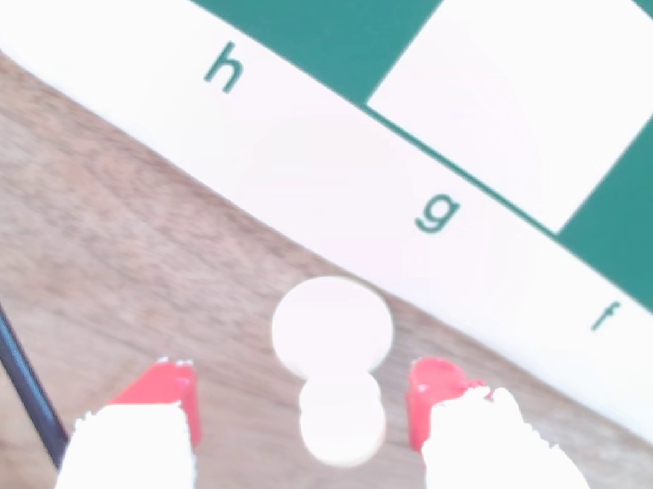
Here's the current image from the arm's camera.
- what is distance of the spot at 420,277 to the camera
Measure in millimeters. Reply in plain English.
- Seen from the camera, the spot at 420,277 lies at a depth of 117 mm.
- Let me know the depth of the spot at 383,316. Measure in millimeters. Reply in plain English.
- The spot at 383,316 sits 118 mm from the camera.
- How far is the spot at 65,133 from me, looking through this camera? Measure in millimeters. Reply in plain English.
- The camera sees the spot at 65,133 at a depth of 105 mm.
